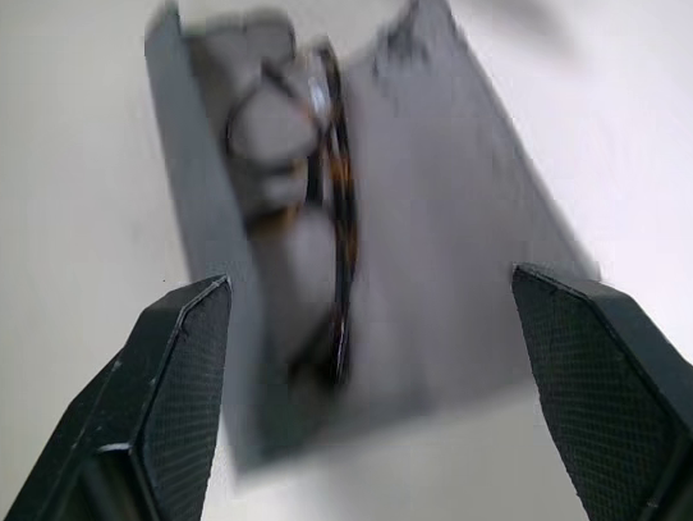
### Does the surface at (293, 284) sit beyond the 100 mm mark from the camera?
Yes.

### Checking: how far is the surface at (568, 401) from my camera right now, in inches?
3.2

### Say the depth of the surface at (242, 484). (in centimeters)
13.1

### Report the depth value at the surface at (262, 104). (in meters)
0.209

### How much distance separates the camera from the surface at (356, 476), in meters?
0.141

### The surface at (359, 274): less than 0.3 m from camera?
Yes.

